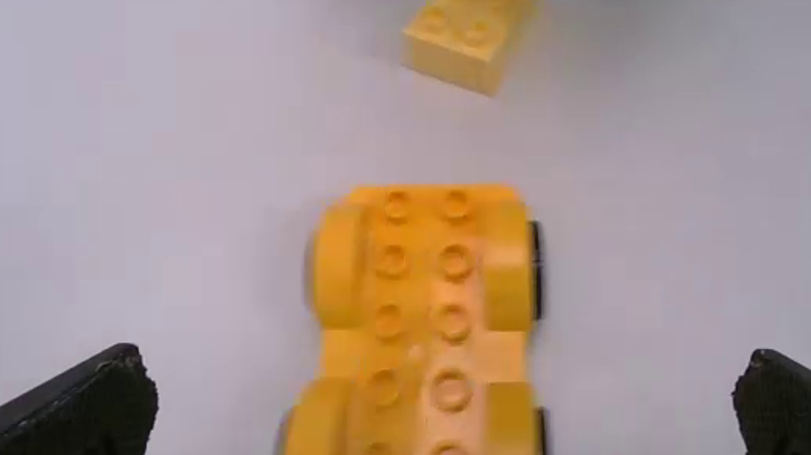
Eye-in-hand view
Calculate the end-effector-frame translation, excluding approach, that aligns the gripper with the block at <462, 38>. right: 0.007 m and up: 0.021 m
How far must the jaws travel forward to reach the level of the block at <462, 38>? 0.127 m
